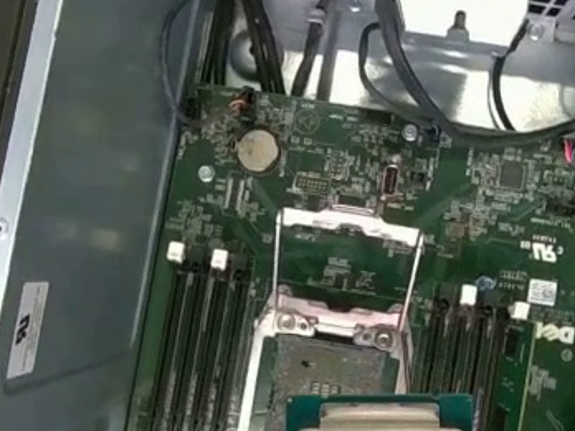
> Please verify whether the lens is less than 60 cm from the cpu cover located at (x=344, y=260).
yes
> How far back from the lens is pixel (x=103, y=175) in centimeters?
Approximately 25.1 cm.
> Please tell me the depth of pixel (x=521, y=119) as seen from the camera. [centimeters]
The depth is 32.3 cm.
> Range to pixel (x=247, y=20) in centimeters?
Pixel (x=247, y=20) sits about 33.8 cm away.
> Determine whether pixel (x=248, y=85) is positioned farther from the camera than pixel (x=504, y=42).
yes
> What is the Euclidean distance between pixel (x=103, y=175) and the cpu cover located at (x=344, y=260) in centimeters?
About 12.0 cm, straight-line.
